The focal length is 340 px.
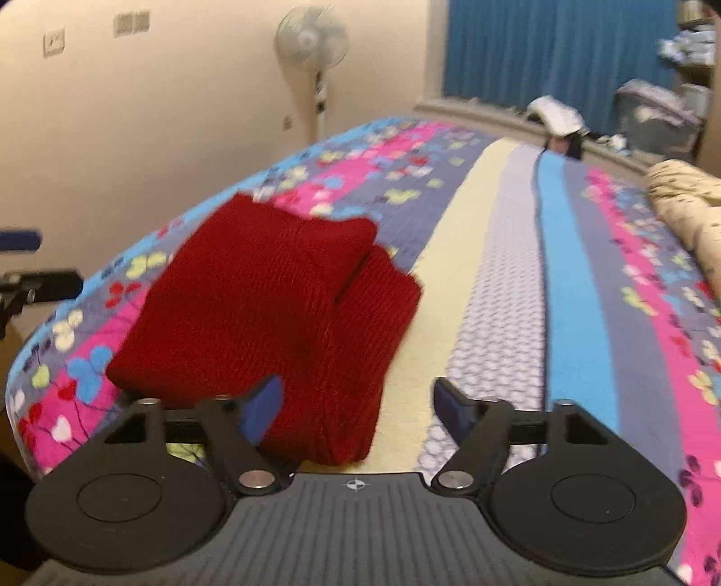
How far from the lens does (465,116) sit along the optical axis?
1.764 metres

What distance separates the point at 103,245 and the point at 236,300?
4.175 feet

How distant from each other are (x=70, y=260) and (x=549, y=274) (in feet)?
4.972

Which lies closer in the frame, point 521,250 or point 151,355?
point 151,355

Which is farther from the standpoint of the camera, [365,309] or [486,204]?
[486,204]

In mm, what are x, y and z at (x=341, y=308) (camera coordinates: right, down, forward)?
(-14, 6, 297)

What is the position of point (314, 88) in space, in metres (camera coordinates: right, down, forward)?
(-0.280, -1.387, 1.869)

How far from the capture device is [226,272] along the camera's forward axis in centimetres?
30.0

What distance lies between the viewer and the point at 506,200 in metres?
0.708

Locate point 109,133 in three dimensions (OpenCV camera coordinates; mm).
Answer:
(-967, -656, 930)

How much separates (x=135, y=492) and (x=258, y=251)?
0.286 m

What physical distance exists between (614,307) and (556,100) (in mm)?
2282

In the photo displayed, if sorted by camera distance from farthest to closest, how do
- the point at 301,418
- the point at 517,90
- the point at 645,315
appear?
the point at 517,90
the point at 645,315
the point at 301,418

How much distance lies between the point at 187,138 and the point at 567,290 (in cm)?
160.3

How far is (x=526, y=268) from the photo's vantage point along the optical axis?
48.5cm

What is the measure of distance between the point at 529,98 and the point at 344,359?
2613 millimetres

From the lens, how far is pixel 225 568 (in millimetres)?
34

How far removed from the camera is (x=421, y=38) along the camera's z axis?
153.9cm

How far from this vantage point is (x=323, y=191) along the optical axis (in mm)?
675

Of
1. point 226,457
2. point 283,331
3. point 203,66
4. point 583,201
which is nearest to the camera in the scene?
point 226,457

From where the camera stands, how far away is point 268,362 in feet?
0.810

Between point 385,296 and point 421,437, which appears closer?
point 421,437

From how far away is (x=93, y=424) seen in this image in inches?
9.69
